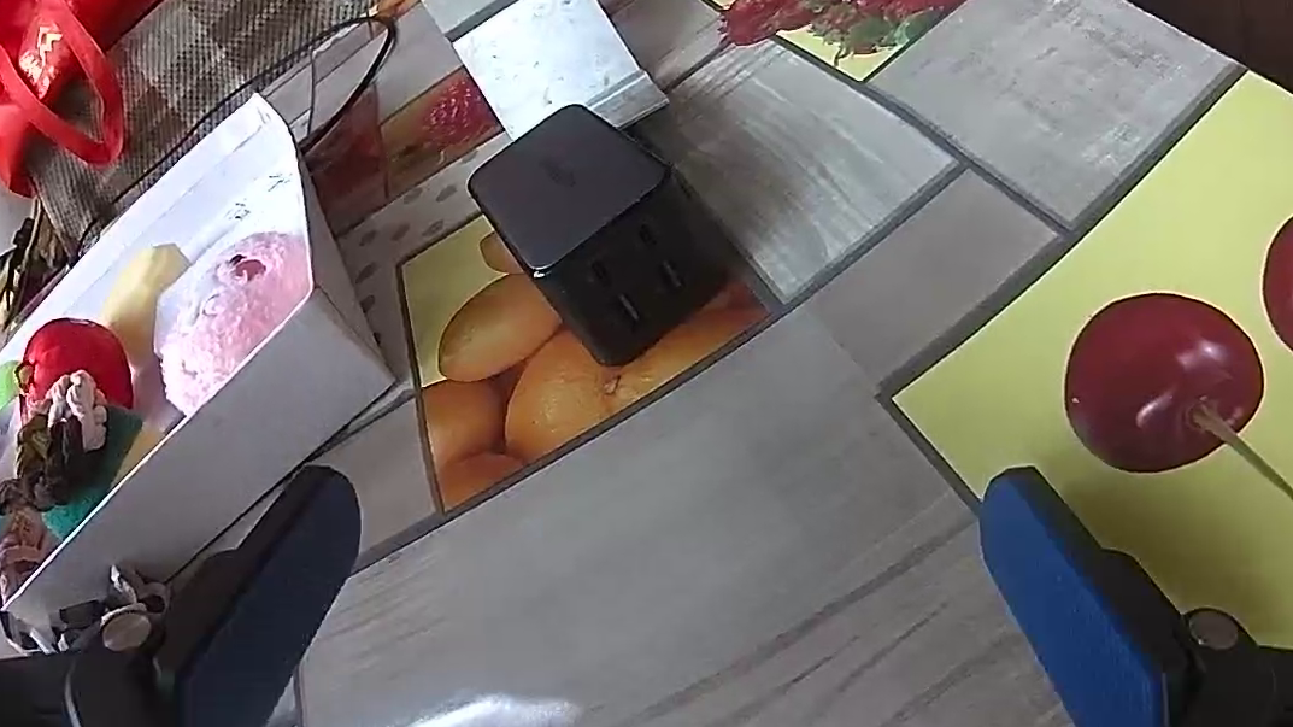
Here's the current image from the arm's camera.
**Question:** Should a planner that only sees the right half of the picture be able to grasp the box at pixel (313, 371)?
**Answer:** no

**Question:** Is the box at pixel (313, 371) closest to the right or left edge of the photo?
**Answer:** left

